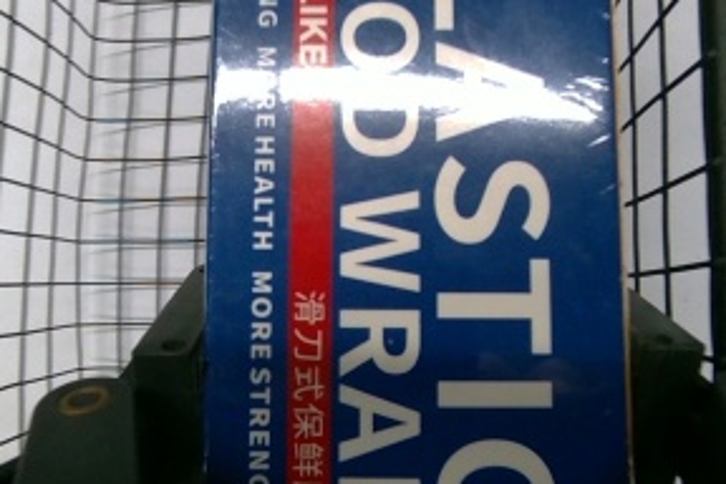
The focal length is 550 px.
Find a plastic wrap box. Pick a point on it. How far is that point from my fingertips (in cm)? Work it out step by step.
Where the fingertips would meet: pixel (389, 296), depth ~ 11.2 cm
Plastic wrap box: pixel (414, 265), depth ~ 5.7 cm
Ahead = object depth - fingertip depth = 5.7 - 11.2 = -5.5 cm
Right of the fingertips ~ -0.2 cm
Down from the fingertips ~ -0.7 cm
Straight-line distance = sqrt(ahead**2 + right**2 + down**2) = sqrt((-5.5)**2 + (-0.2)**2 + (-0.7)**2) = 5.5 cm
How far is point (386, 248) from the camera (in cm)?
5.7
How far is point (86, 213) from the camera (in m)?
0.177
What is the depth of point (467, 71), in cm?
5.8
